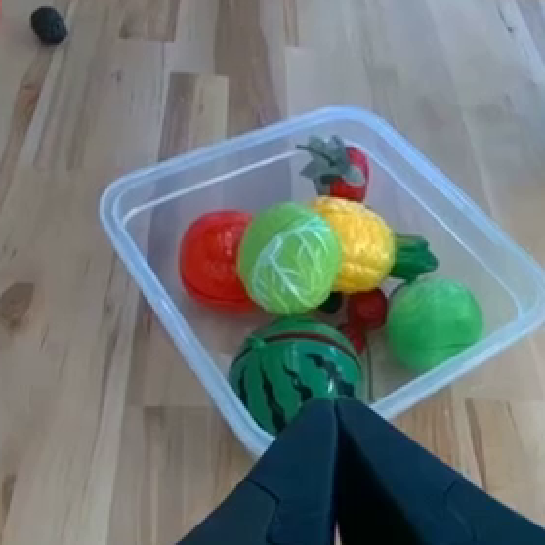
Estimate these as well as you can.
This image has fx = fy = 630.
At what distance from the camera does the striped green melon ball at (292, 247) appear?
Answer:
It's 28 centimeters away.
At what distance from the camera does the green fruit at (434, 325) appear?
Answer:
It's 32 centimeters away.
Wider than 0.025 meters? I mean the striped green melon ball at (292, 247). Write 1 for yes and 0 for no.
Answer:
1
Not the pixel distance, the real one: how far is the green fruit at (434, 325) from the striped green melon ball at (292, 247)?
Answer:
That's roughly 9 centimeters.
